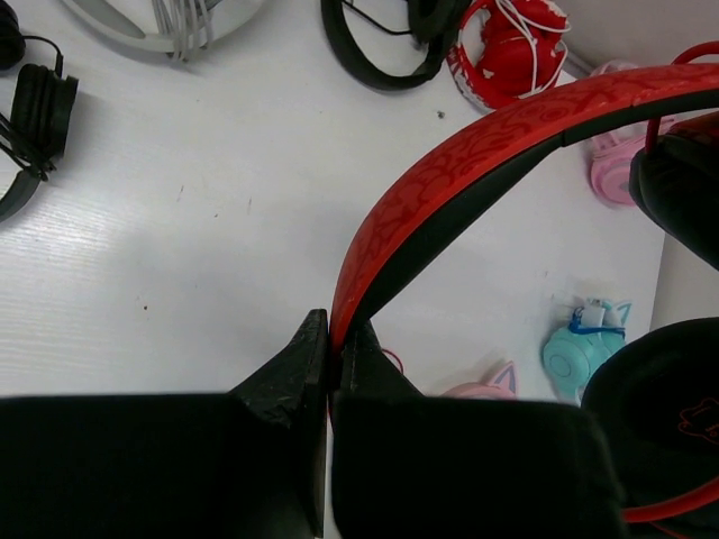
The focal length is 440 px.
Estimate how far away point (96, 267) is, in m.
0.376
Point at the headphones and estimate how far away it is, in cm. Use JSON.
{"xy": [36, 128], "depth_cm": 30.1}
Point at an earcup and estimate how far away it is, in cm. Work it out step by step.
Pixel: (653, 398)
Endpoints: (650, 334), (650, 503)
Span in pixels = 503 - 334 = 169 px
Physical span ≈ 5.9 cm
Distance from the camera = focal length × physical span / span in pixels = 440 × 5.9 / 169 = 15.4 cm
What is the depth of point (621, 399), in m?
0.165
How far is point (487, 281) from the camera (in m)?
0.587
